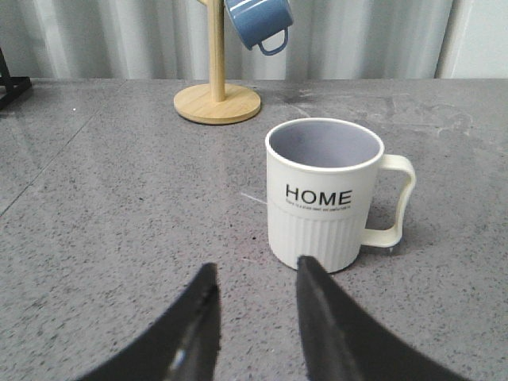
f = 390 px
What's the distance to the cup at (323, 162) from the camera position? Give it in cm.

32.7 centimetres

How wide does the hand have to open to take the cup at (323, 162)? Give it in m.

0.104 metres

